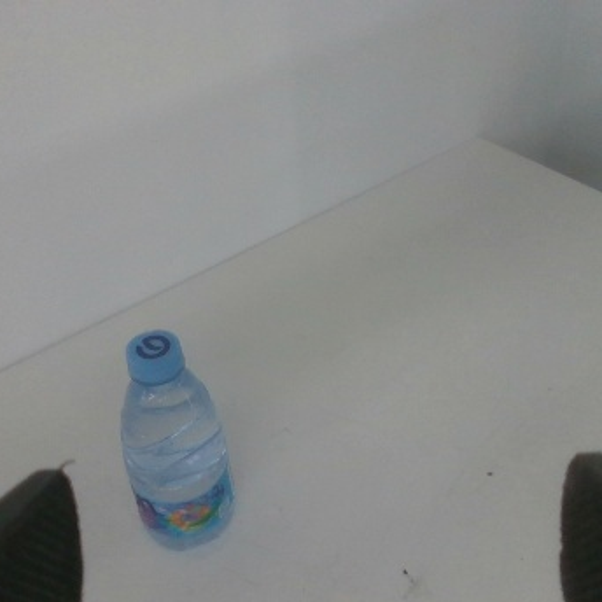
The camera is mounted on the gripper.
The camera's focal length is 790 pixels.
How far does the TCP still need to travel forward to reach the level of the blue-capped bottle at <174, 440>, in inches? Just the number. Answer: 12.4
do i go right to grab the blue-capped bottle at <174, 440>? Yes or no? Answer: no
